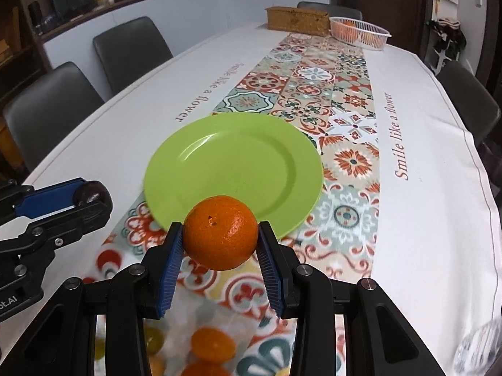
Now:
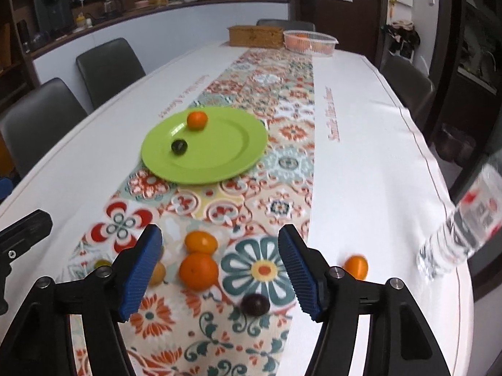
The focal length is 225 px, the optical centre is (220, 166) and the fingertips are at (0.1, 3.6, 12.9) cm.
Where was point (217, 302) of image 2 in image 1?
out of view
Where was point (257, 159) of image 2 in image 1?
[308, 210]
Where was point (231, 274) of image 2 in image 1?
out of view
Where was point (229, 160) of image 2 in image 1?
[267, 206]
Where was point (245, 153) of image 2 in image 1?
[292, 197]
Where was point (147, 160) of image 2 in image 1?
[150, 194]
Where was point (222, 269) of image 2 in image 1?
[237, 374]
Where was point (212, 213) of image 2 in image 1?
[234, 294]
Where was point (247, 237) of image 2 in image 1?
[277, 336]
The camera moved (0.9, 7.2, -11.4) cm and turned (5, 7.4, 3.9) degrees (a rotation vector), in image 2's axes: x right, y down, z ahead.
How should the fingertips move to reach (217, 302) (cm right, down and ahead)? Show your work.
Match in image 1: out of view, so can't triangulate
Estimated depth ≈ 20.0 cm
Right of the camera ≈ -0.2 cm
Down from the camera ≈ 13.9 cm
Offset = (right, down, depth) - fingertips = (-0.2, 13.9, 20.0) - (0.1, 3.6, 12.9) = (-0.3, 10.3, 7.1) cm
Would closing now pinch that exact spot? no
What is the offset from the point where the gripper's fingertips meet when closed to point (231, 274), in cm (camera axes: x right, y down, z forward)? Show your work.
Match in image 1: out of view, so can't triangulate
Estimated depth ≈ 22.3 cm
Right of the camera ≈ 1.2 cm
Down from the camera ≈ 11.7 cm
Offset = (right, down, depth) - fingertips = (1.2, 11.7, 22.3) - (0.1, 3.6, 12.9) = (1.1, 8.1, 9.4) cm
Would closing now pinch that exact spot? no
